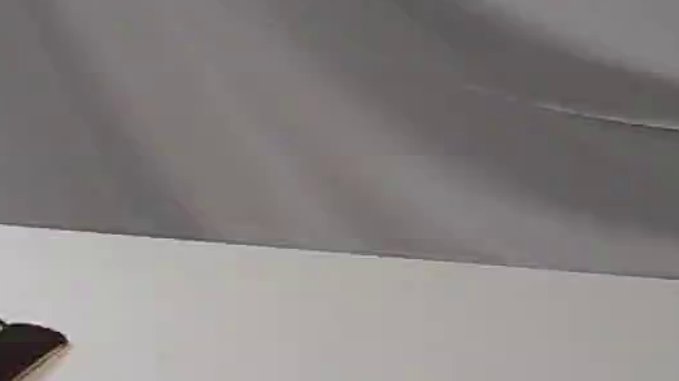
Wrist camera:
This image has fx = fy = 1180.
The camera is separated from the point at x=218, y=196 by 1.56 metres.
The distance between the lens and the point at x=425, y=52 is 1.51 metres.
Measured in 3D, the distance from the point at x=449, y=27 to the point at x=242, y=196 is 0.35 metres.
